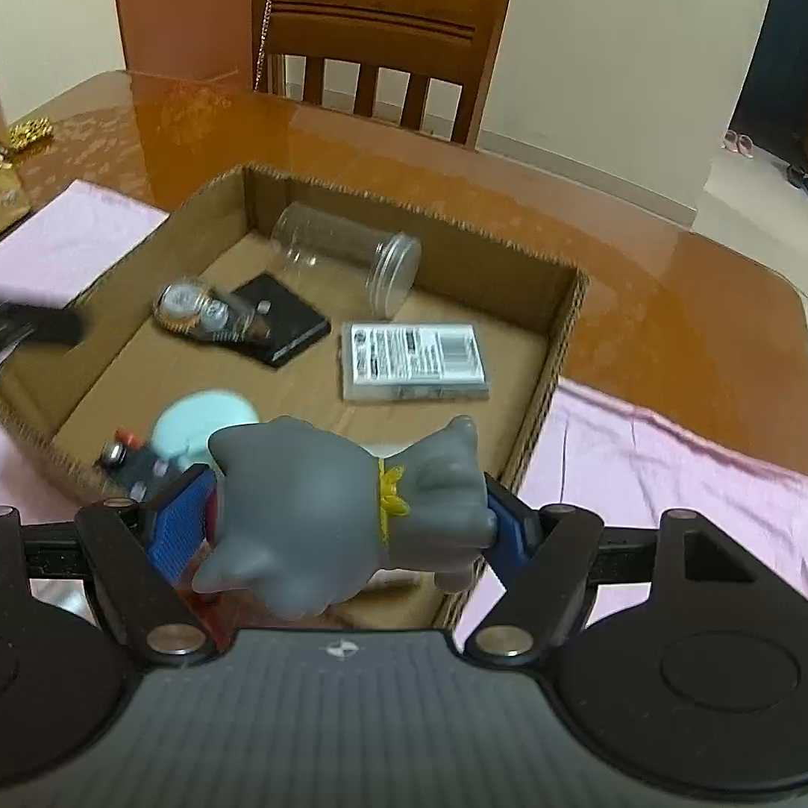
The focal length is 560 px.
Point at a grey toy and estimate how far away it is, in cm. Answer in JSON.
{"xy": [339, 518], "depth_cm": 11.3}
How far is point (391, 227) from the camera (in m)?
0.360
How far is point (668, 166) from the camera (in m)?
1.723
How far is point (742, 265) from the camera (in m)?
0.450
